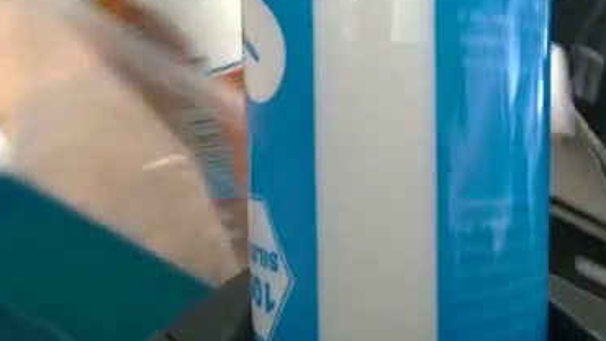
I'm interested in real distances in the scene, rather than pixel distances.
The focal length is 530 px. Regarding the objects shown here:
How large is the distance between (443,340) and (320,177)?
0.081 feet

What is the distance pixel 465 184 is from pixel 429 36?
18mm

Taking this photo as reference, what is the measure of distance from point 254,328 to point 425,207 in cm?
3.3

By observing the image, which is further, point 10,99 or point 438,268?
point 10,99

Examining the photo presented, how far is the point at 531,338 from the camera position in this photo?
6.9 centimetres

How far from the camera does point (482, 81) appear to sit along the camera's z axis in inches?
2.47

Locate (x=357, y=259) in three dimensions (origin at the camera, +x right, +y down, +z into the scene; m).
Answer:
(0.007, 0.011, 0.063)

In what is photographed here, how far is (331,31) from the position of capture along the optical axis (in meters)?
0.064

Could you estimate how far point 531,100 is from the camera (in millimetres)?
66

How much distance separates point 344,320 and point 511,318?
0.022 m

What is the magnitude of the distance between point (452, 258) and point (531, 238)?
13 millimetres

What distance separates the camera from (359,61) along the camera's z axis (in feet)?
0.206

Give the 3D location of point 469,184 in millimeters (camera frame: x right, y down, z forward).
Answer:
(20, 2, 63)

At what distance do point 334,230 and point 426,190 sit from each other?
0.039 feet

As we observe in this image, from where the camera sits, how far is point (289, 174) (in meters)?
0.067

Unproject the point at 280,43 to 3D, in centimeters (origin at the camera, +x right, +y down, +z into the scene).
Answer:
(-0.3, -1.6, 6.7)

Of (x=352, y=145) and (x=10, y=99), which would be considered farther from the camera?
(x=10, y=99)

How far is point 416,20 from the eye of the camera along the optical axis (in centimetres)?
6.2

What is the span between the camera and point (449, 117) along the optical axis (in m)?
0.062

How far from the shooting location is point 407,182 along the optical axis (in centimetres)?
6.2
